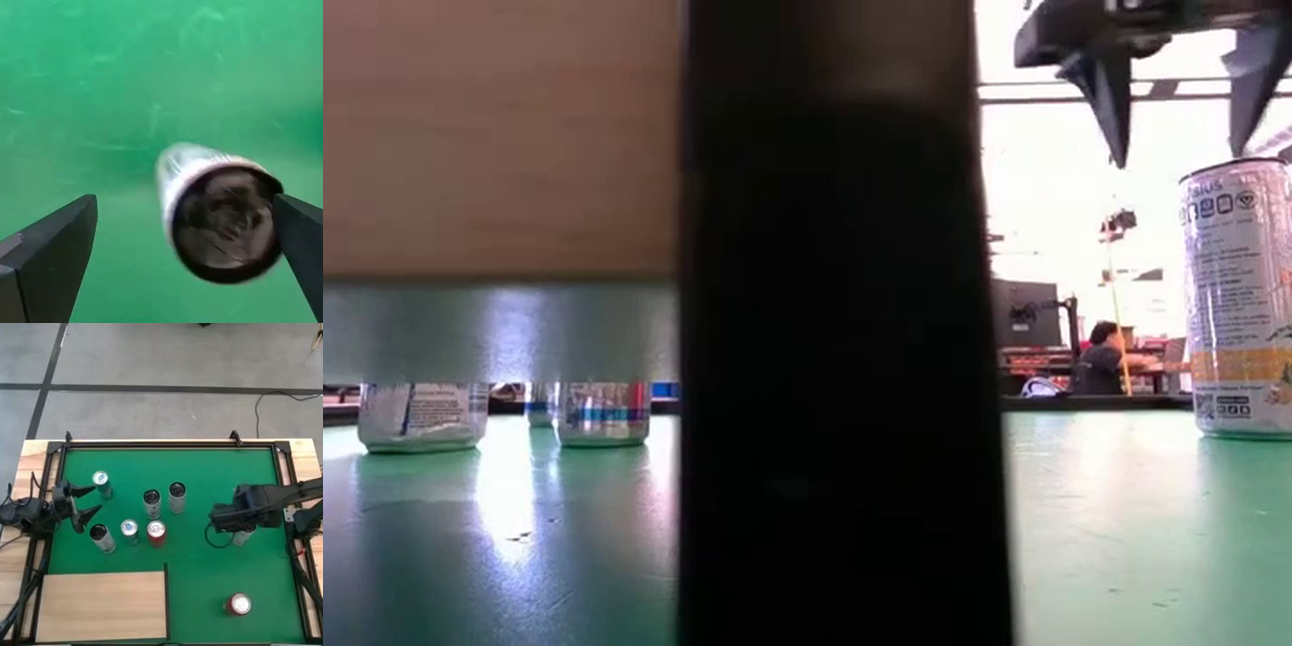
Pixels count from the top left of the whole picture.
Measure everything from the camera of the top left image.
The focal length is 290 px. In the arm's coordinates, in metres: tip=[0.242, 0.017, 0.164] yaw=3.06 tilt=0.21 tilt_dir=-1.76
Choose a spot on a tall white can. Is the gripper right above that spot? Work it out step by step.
Tall white can: at (220, 220)
Going straight down, the gripper lands at: (172, 156)
Error right in the picture ~ 0.014 m
Error up in the picture ~ -0.008 m
Picture right, in the arm's axes = (cos(yaw), sin(yaw)) = (cos(3.06), sin(3.06)) = (-0.997, 0.082)
Picture up, in the arm's axes = (-sin(yaw), cos(yaw)) = (-0.082, -0.997)
Move = error right * picture right + error up * picture up = 0.014 * (-0.997, 0.082) + (-0.008) * (-0.082, -0.997) = (-0.013, 0.009) m
Goal = tip + move = (0.242, 0.017) + (-0.013, 0.009) = (0.229, 0.026) m
Length of the move = sqrt((-0.013)**2 + 0.009**2) = 0.016 m
Lined up (within 0.02 m)? 0.016 < 0.02, so yes
